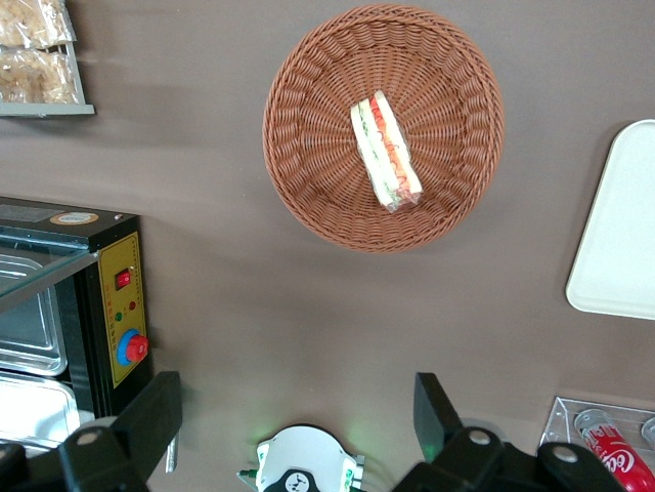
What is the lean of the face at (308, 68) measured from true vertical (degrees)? 37°
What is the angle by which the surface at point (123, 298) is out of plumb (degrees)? 0°
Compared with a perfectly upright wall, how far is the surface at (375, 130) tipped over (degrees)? 44°
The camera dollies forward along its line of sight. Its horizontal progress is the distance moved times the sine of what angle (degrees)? 21°
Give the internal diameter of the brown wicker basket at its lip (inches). 10.9 in
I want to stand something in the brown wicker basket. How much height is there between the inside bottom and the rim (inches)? 1.8 in
